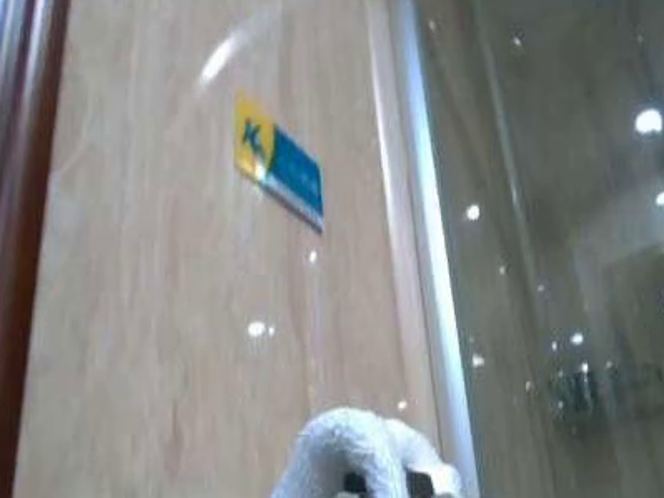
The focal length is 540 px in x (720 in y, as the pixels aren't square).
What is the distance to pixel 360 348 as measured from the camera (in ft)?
1.661

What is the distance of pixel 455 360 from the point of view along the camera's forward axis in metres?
0.647

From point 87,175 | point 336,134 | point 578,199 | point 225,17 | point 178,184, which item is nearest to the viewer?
point 87,175

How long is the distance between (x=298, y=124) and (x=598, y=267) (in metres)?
0.380

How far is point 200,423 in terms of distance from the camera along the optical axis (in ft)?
1.087

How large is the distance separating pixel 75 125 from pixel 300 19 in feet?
1.056

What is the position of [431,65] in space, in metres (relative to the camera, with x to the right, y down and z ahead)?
(0.154, -0.206, 0.830)

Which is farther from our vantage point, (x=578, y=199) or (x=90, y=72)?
(x=578, y=199)

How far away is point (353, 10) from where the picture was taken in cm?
73.4

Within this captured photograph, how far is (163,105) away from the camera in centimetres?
38.7

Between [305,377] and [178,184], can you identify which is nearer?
[178,184]

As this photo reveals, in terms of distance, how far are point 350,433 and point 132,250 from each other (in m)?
0.187

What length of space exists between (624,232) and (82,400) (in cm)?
59.2

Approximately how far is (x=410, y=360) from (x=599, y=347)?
9.36 inches

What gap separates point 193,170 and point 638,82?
557mm

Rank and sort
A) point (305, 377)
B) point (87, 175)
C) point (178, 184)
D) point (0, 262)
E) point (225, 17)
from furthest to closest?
point (225, 17) → point (305, 377) → point (178, 184) → point (87, 175) → point (0, 262)

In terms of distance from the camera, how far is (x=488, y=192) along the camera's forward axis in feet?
2.373

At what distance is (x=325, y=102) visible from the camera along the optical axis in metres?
0.591

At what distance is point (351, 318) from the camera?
1.676 feet

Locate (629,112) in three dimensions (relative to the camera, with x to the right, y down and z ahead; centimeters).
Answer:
(36.9, -12.6, 65.8)

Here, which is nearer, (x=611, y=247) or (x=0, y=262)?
(x=0, y=262)

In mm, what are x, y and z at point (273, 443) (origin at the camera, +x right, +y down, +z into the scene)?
(-40, 103, 376)

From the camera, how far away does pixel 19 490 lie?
0.243m
